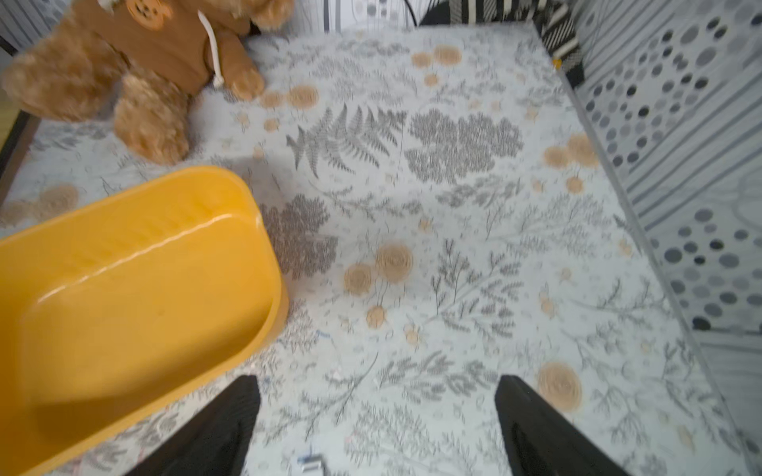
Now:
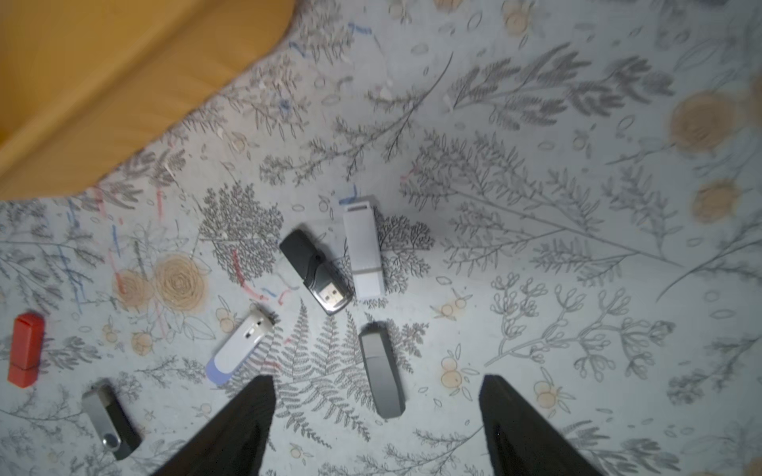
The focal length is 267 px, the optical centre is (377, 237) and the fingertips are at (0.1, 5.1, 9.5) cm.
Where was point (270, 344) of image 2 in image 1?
out of view
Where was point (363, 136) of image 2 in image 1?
[320, 405]
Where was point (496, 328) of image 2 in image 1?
out of view
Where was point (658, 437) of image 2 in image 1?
out of view
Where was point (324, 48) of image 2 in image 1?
[299, 344]
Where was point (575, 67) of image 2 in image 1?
[447, 364]
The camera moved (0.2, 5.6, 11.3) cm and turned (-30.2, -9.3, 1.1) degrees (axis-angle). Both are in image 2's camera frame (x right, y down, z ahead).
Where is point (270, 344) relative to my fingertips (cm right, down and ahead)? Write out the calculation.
Same point in image 1: out of view, so can't triangulate
Estimated depth ~ 18.4 cm
Right of the camera ~ -7.3 cm
Down from the camera ~ 6.9 cm
From the fingertips = (right, down, depth) - fingertips = (-7.3, 6.9, 18.4) - (0.1, 5.1, 9.5) = (-7.4, 1.8, 8.9) cm
Between the fingers? no
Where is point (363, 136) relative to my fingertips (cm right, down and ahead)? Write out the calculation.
Same point in image 1: (320, 405)
Lens distortion: small, but non-square pixels can throw off triangulation
Estimated depth ~ 15.8 cm
Right of the camera ~ -0.8 cm
Down from the camera ~ -5.6 cm
From the fingertips = (right, down, depth) - fingertips = (-0.8, -5.6, 15.8) - (0.1, 5.1, 9.5) = (-0.9, -10.7, 6.3) cm
Between the fingers? no
